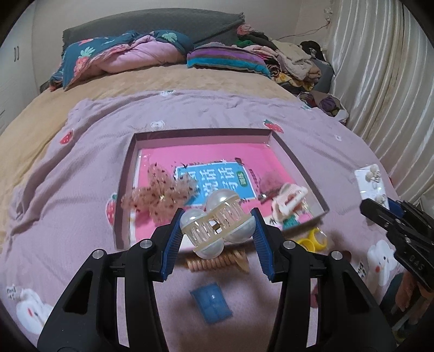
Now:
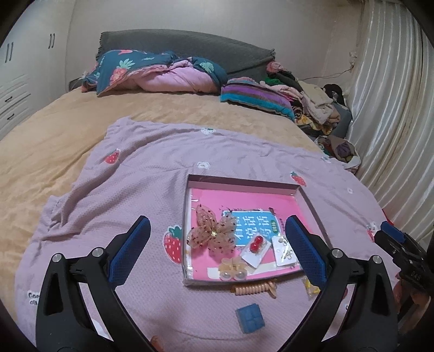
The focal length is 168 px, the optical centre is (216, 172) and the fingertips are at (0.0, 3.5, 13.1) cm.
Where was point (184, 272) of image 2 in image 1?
[116, 243]
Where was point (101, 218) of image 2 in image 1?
[53, 198]
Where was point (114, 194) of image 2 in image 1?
[63, 170]
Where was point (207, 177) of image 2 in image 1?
[155, 133]
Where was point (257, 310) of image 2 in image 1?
[217, 293]
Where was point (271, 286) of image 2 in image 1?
[239, 257]
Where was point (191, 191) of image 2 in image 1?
[141, 152]
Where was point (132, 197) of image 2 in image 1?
[80, 170]
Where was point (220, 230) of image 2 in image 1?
[170, 190]
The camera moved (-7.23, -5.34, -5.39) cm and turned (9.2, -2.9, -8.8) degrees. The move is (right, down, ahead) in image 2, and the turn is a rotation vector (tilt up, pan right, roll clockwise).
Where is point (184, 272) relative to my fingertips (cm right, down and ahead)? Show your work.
Same point in image 1: (116, 243)
Lens distortion: too large to triangulate
Estimated depth ≈ 19.4 cm
Right of the camera ≈ -4.4 cm
Down from the camera ≈ 13.6 cm
Offset = (right, down, depth) - fingertips = (-4.4, 13.6, 19.4) - (0.0, 3.5, 13.1) = (-4.4, 10.1, 6.3) cm
If I closed now, would that point be between the fingertips? no
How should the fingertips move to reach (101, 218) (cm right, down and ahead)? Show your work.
Same point in image 1: (53, 198)
Lens distortion: too large to triangulate
Estimated depth ≈ 24.9 cm
Right of the camera ≈ -21.5 cm
Down from the camera ≈ 8.6 cm
Offset = (right, down, depth) - fingertips = (-21.5, 8.6, 24.9) - (0.0, 3.5, 13.1) = (-21.5, 5.1, 11.8) cm
If I closed now, would that point be between the fingertips? no
